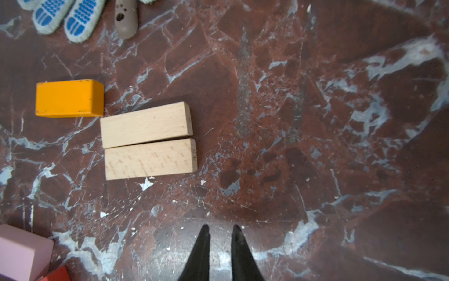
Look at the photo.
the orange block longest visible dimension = 6.1 cm
